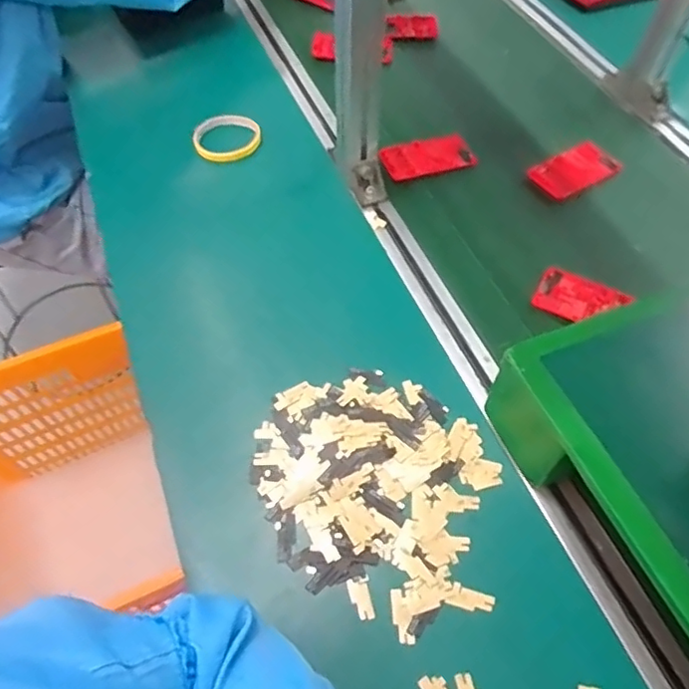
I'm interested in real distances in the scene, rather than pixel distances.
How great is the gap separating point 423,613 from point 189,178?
0.600m

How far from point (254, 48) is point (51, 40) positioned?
0.954 ft

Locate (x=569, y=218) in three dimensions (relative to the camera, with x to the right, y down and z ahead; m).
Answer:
(0.270, -0.151, 0.691)

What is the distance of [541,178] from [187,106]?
20.03 inches

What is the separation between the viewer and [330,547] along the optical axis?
0.485 m

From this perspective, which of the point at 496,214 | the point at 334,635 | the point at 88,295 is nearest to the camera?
the point at 334,635

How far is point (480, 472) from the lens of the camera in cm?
52.2

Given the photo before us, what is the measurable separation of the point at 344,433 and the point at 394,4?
0.742 m

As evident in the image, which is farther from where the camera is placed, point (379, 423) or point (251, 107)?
point (251, 107)

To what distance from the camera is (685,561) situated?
37.7 cm

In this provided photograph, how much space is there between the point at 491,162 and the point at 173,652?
0.641 m

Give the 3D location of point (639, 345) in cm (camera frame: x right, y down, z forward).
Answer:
(24.6, 0.1, 47.8)

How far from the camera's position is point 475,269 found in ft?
2.135

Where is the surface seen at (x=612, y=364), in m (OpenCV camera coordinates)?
(0.219, 0.017, 0.469)

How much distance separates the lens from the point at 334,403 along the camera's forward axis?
1.825 ft

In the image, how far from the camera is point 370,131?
0.674m

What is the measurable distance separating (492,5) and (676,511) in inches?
33.37

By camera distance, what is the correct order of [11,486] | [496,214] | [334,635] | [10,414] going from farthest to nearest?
[11,486], [10,414], [496,214], [334,635]

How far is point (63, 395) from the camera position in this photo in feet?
3.602

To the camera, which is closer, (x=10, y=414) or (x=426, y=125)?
(x=426, y=125)

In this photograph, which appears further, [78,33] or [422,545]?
[78,33]

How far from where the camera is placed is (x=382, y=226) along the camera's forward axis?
686 mm

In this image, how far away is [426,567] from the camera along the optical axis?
18.82 inches
